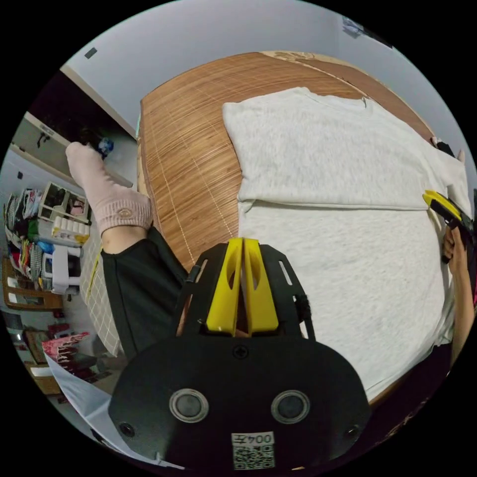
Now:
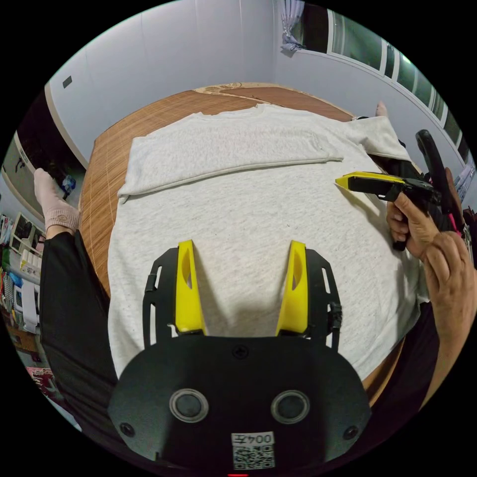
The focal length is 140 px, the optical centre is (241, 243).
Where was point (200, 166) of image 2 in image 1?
[351, 189]
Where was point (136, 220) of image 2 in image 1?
[282, 248]
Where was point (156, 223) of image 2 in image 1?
[312, 259]
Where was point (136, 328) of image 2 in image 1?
hidden
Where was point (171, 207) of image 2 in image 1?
[327, 241]
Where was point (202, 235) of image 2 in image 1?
[357, 282]
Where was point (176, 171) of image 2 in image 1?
[325, 186]
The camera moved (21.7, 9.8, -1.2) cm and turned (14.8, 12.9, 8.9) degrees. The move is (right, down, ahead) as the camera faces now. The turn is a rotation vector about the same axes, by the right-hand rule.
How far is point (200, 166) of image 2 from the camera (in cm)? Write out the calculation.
Same point in image 1: (351, 189)
Lens distortion: too large to triangulate
Depth ≈ 26.3 cm
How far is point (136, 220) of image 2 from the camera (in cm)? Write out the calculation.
Same point in image 1: (282, 248)
Lens distortion: too large to triangulate
Depth ≈ 21.9 cm
